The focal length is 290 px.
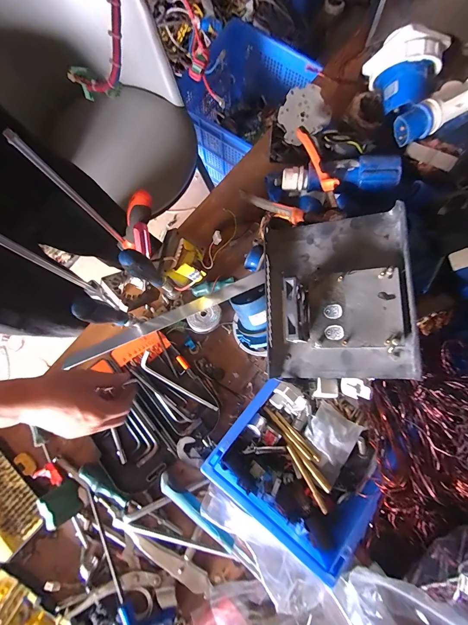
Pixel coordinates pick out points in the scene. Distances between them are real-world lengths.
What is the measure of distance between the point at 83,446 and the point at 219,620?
335mm

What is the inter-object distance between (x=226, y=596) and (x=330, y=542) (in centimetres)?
18.4

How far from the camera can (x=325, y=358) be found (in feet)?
1.36

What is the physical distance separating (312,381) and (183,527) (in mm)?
313

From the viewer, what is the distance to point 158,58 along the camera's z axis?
33.59 inches

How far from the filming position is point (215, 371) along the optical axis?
1.722ft

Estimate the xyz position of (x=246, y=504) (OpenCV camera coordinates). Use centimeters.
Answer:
(1.7, 25.8, 39.7)

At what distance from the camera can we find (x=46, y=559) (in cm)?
47.5

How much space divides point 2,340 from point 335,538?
1492mm

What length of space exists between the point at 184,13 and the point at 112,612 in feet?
6.89

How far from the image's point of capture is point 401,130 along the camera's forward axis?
47.4 centimetres

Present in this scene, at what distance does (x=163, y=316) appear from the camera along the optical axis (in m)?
0.56

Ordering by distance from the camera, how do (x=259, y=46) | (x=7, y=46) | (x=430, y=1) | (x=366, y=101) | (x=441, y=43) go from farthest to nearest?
(x=259, y=46) → (x=7, y=46) → (x=430, y=1) → (x=366, y=101) → (x=441, y=43)

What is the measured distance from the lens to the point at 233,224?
57.8cm

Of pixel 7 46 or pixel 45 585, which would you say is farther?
pixel 7 46

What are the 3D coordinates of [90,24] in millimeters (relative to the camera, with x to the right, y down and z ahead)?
(-381, -761, 779)

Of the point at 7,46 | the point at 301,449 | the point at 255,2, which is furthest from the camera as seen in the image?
the point at 255,2

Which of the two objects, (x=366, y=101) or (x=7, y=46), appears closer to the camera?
(x=366, y=101)

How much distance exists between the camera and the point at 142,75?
893 millimetres

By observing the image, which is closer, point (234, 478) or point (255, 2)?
point (234, 478)

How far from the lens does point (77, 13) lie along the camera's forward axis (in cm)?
76.2

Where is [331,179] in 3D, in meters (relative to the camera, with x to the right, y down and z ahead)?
(0.155, -0.213, 0.470)

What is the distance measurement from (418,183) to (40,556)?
0.84 meters
